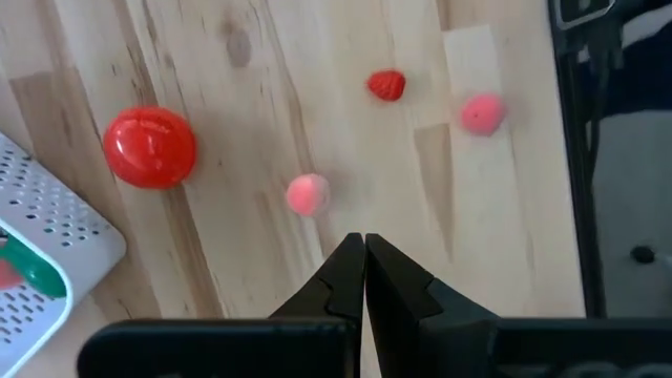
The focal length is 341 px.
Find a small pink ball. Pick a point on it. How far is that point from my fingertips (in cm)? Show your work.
Where the fingertips would meet: pixel (369, 251), depth ≈ 11.0 cm
Small pink ball: pixel (307, 194), depth ≈ 23.9 cm
Ahead = object depth - fingertip depth = 23.9 - 11.0 = 12.9 cm
Right of the fingertips ≈ -3.2 cm
Down from the fingertips ≈ -1.7 cm
Total distance = sqrt(ahead^2 + right^2 + down^2) = sqrt(12.9^2 + (-3.2)^2 + (-1.7)^2) = 13.4 cm
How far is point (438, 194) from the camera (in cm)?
28.2
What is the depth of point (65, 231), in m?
0.195
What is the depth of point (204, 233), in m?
0.257
